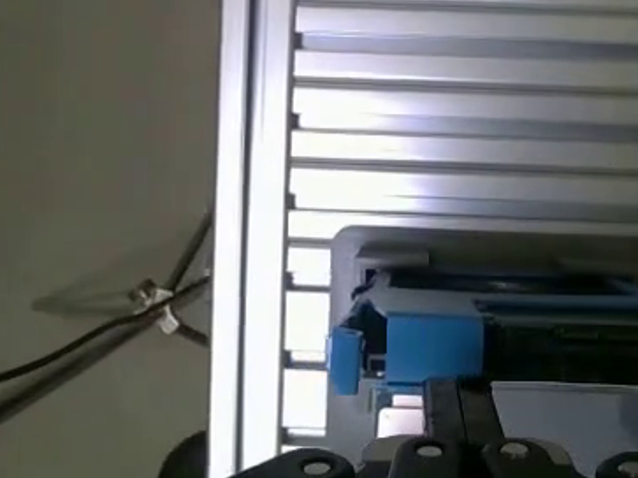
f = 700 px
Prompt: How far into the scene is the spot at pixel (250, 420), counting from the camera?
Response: 36.1 cm

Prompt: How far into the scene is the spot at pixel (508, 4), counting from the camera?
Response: 32.8 cm

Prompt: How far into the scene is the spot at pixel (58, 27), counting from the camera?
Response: 120.8 cm

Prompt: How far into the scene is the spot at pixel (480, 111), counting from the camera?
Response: 33.3 cm

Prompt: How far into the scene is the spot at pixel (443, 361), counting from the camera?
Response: 19.1 cm

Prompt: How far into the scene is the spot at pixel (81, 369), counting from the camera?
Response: 122.1 cm

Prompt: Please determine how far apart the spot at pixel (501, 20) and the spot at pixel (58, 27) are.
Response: 105.5 cm

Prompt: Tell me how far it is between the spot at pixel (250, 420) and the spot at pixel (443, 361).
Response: 19.1 cm

